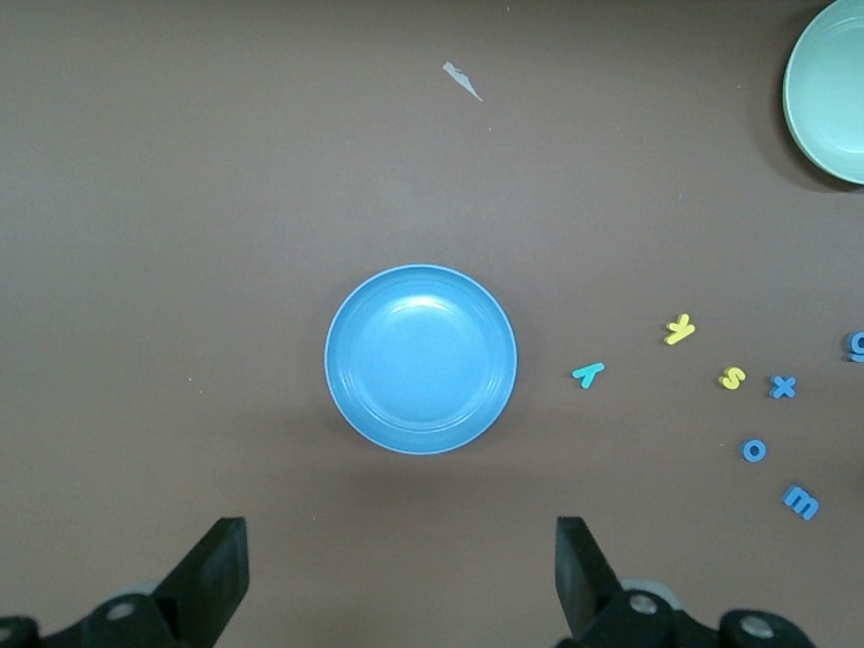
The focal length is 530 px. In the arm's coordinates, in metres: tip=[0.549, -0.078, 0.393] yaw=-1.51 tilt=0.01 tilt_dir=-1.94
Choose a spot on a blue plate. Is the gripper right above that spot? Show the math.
Blue plate: pixel (421, 343)
Going straight down, the gripper lands at: (424, 354)
Error right in the picture ≈ -0.002 m
Error up in the picture ≈ 0.012 m
Picture right, in the arm's axes = (cos(yaw), sin(yaw)) = (cos(-1.51), sin(-1.51)) = (0.061, -0.998)
Picture up, in the arm's axes = (-sin(yaw), cos(yaw)) = (0.998, 0.061)
Move = error right × picture right + error up × picture up = -0.002 × (0.061, -0.998) + 0.012 × (0.998, 0.061) = (0.012, 0.003) m
Goal = tip + move = (0.549, -0.078) + (0.012, 0.003) = (0.561, -0.075) m
Length of the move = √(0.012² + 0.003²) = 0.012 m
Lined up (within 0.02 m)? 0.012 < 0.02, so yes
